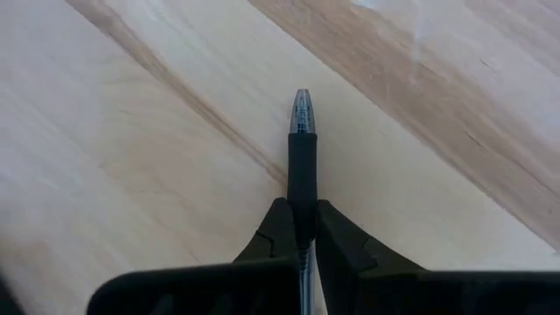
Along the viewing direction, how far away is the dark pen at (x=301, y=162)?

About 102 mm from the camera.

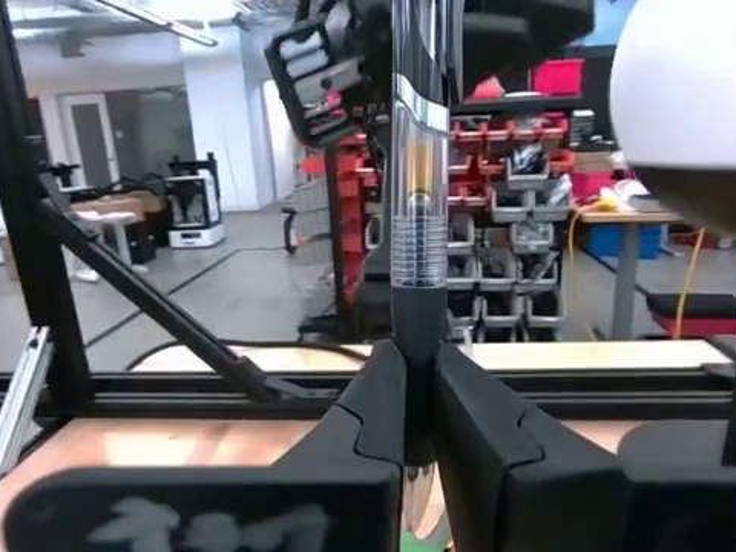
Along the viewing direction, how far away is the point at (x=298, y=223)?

About 2775 mm from the camera.

